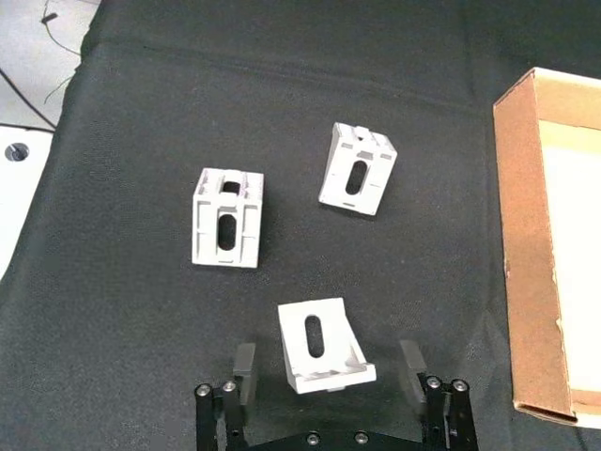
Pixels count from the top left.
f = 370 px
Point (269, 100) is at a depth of 23.5 centimetres.
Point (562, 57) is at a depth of 29.0 centimetres.
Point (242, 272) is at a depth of 20.3 centimetres.
